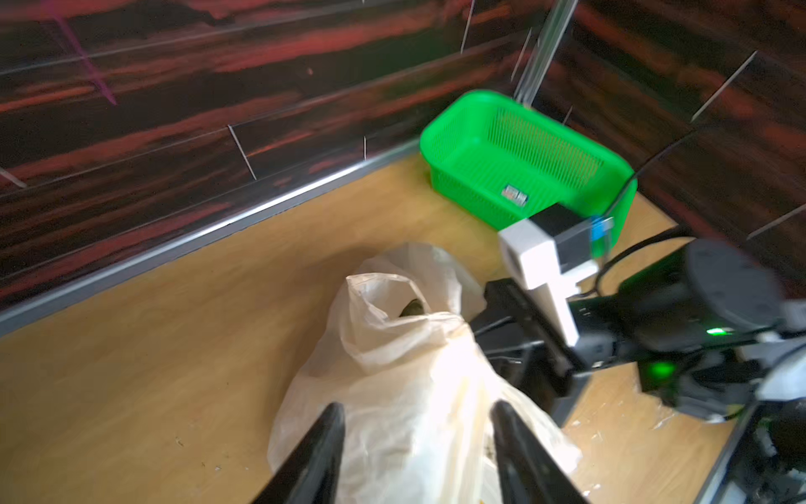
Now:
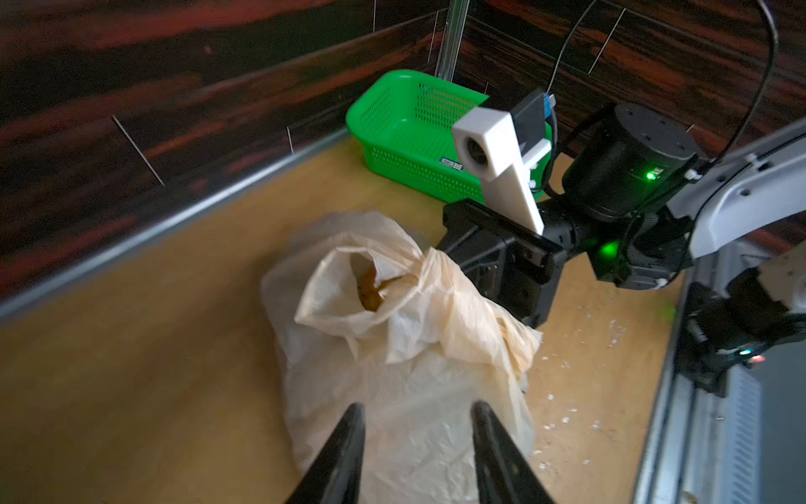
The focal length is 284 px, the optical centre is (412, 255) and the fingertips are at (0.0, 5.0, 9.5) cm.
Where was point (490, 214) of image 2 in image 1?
[527, 304]
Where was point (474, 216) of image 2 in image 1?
[510, 303]
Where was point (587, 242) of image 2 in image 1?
[632, 356]
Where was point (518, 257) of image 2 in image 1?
[545, 359]
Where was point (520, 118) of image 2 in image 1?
[563, 245]
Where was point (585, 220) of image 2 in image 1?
[633, 338]
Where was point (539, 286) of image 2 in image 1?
[557, 397]
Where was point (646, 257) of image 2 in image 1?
[703, 388]
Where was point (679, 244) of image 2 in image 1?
[743, 388]
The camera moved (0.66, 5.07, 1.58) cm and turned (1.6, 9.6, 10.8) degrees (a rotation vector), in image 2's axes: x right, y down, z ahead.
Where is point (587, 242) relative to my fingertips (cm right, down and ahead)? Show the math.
Same point in image 1: (632, 356)
Lens distortion: small, but non-square pixels can throw off triangulation
Depth: about 23.8 cm
Right of the camera = (x - centre x) * depth / focal length = (587 - 412) * 23.8 / 284 = 14.7 cm
Down from the camera = (y - centre y) * depth / focal length = (242 - 255) * 23.8 / 284 = -1.1 cm
Offset = (right, down, depth) - fingertips = (14.7, -1.1, 23.8) - (0.0, 5.0, 9.5) = (14.7, -6.1, 14.3) cm
If I closed now, would that point be between the fingertips? no
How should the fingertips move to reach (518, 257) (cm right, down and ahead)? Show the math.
Same point in image 1: (545, 359)
Lens distortion: small, but non-square pixels can throw off triangulation
Depth: about 20.3 cm
Right of the camera = (x - centre x) * depth / focal length = (518 - 412) * 20.3 / 284 = 7.6 cm
Down from the camera = (y - centre y) * depth / focal length = (257 - 255) * 20.3 / 284 = 0.1 cm
Offset = (right, down, depth) - fingertips = (7.6, 0.1, 20.3) - (0.0, 5.0, 9.5) = (7.6, -4.9, 10.8) cm
If I closed now, would that point be between the fingertips? no
